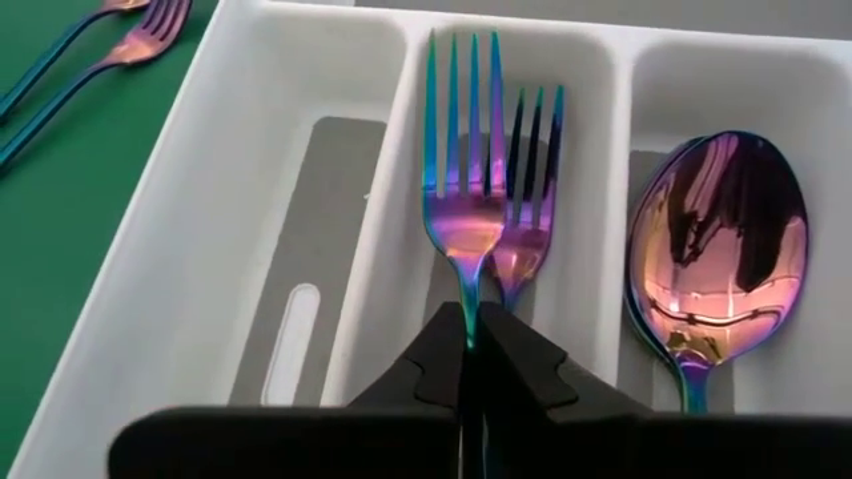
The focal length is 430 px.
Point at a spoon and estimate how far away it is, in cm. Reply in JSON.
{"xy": [726, 253], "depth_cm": 11.5}
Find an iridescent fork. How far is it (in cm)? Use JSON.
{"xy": [466, 224], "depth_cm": 11.1}
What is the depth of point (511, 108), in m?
0.131
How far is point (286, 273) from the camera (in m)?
0.148
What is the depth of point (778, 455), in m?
0.035
